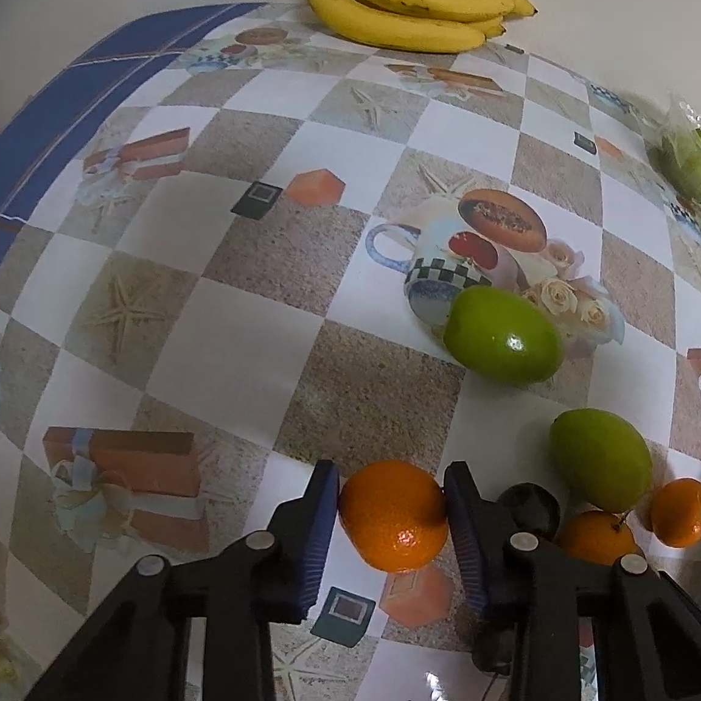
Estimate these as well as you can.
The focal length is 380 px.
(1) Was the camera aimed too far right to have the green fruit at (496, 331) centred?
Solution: no
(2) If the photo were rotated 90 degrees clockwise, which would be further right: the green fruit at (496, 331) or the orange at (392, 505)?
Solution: the green fruit
